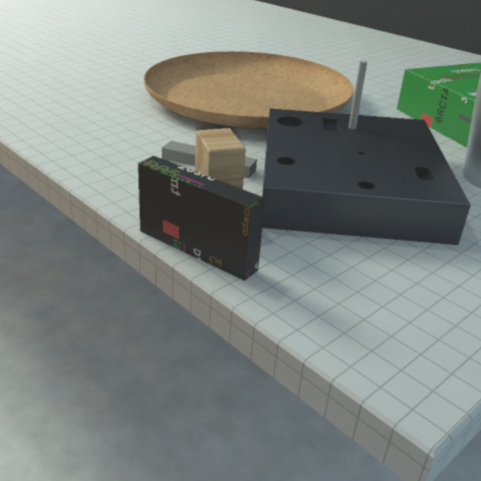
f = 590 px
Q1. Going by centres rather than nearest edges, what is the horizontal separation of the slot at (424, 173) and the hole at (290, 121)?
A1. 134 millimetres

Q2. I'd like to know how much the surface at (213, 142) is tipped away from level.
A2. 1°

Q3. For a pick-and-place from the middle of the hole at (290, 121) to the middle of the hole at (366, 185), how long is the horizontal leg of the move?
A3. 129 millimetres

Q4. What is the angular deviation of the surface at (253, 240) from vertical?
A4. 0°

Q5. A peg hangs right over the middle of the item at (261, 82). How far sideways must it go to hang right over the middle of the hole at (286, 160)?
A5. 238 millimetres

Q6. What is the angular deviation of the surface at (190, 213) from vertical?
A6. 0°

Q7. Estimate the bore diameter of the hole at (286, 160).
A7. 15 millimetres

